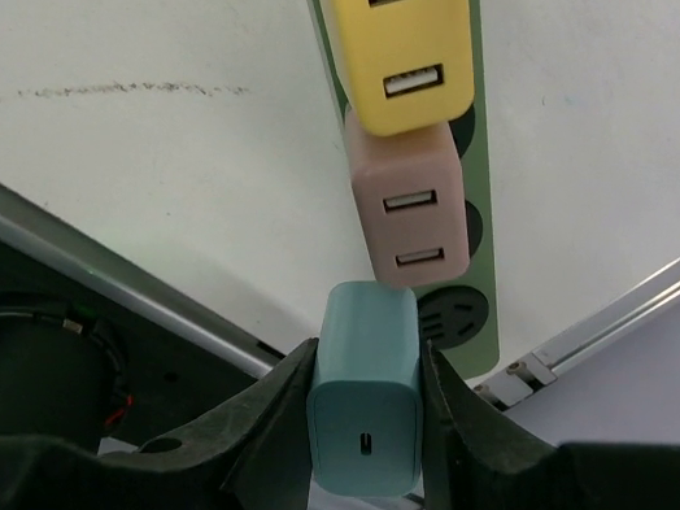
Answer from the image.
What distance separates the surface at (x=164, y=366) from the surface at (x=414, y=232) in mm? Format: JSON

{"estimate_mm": 173}

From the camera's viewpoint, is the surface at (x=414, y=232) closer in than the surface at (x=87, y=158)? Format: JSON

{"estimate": true}

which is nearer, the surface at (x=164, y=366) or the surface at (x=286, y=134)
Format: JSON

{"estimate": "surface at (x=286, y=134)"}

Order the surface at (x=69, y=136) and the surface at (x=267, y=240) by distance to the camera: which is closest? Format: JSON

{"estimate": "surface at (x=69, y=136)"}

